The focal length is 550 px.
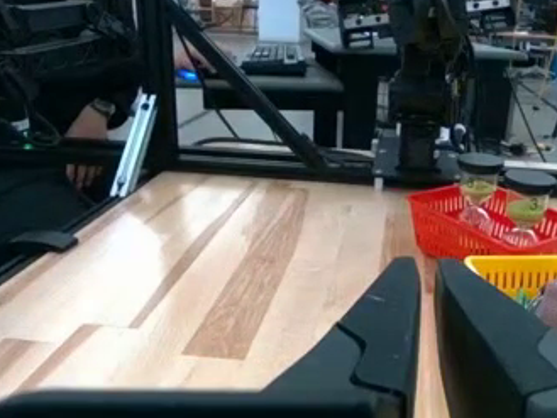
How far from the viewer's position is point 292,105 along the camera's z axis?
1200 millimetres

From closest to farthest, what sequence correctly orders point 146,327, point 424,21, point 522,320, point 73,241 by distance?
1. point 522,320
2. point 146,327
3. point 424,21
4. point 73,241

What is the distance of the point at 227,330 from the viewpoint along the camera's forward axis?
438 mm

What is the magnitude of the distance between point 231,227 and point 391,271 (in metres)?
0.531

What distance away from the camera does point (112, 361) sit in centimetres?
40.9

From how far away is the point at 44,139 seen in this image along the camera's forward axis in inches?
31.84

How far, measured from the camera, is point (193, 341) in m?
0.428

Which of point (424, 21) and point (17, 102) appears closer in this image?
point (424, 21)

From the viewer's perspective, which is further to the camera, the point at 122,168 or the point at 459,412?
the point at 122,168

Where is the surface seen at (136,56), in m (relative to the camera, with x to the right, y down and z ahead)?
(-0.191, -0.210, 0.792)

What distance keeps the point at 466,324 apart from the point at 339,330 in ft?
0.060

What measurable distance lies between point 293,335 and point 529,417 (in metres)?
0.380

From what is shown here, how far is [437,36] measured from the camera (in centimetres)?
53.9

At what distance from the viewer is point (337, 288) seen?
0.492 meters

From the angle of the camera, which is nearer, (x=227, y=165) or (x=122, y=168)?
(x=122, y=168)

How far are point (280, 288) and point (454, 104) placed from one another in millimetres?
362

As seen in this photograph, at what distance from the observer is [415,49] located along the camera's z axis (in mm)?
643

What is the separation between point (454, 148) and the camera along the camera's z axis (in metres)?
0.726

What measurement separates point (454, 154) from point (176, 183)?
391mm

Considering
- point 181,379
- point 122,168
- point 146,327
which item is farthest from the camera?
point 122,168

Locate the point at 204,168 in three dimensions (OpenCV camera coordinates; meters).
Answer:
(-0.101, -0.058, 0.807)

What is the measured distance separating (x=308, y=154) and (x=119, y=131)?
0.915ft

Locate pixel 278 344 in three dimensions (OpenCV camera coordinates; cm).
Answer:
(0.2, 10.0, 41.8)
